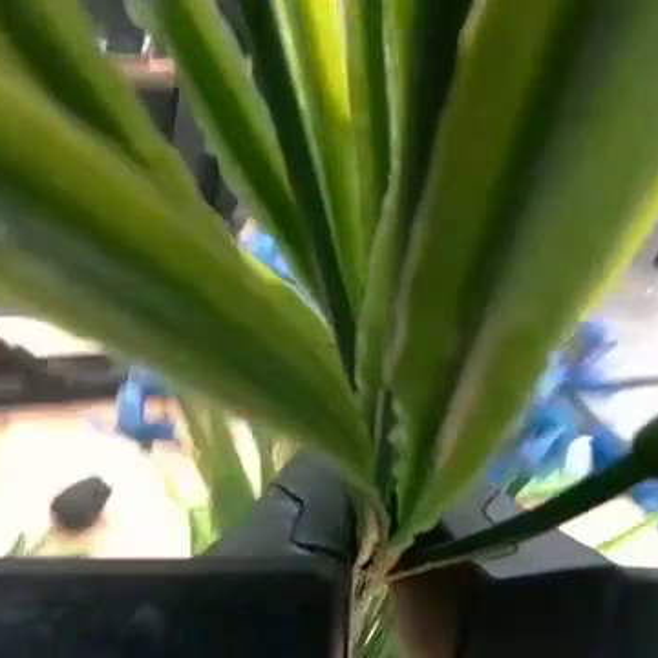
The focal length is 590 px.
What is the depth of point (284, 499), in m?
0.070
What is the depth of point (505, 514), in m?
0.068
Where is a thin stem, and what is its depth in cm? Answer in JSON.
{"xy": [552, 520], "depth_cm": 6.6}
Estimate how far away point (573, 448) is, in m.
0.192
